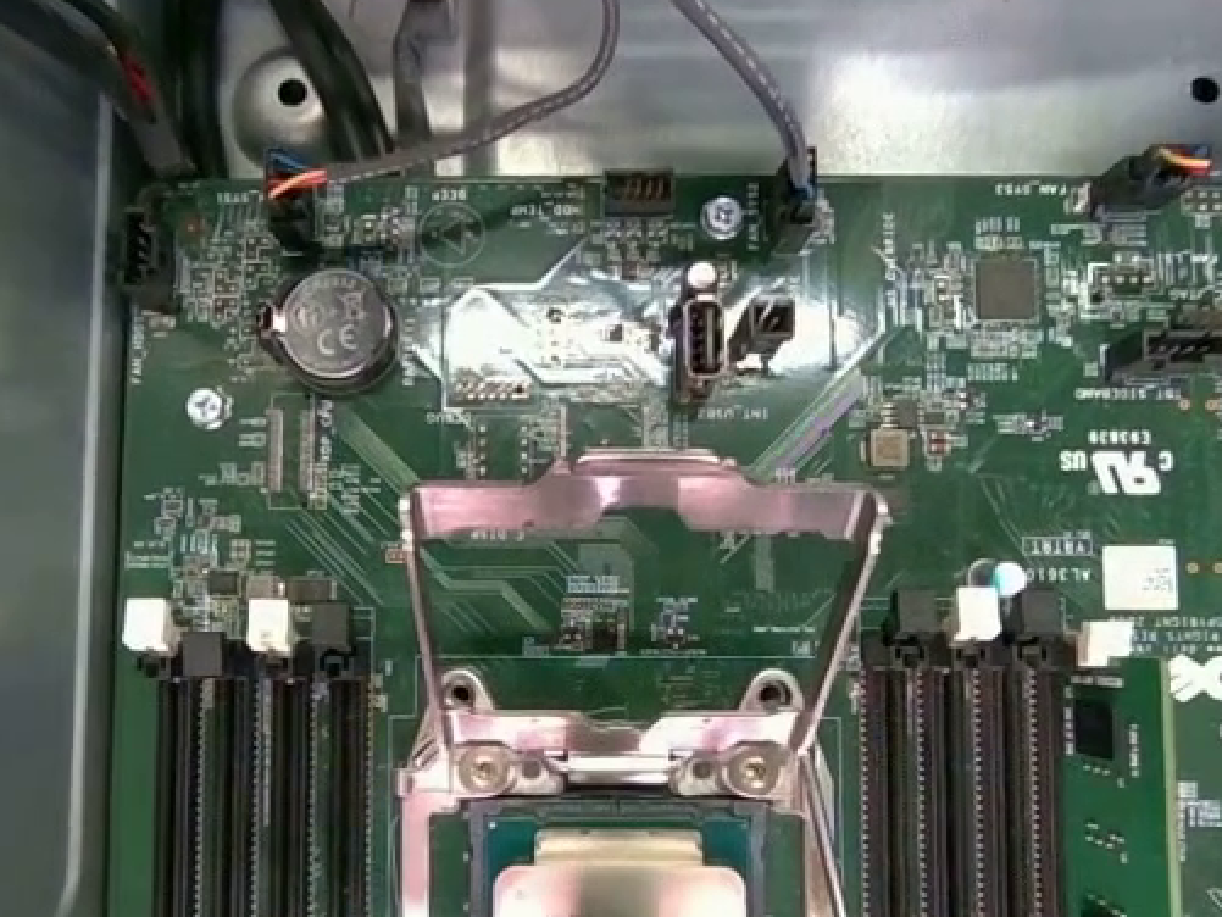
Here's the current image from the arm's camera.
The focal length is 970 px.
need width of the chip at x=1006, y=279
No need to be exact. Write numbers in words. eleven millimetres
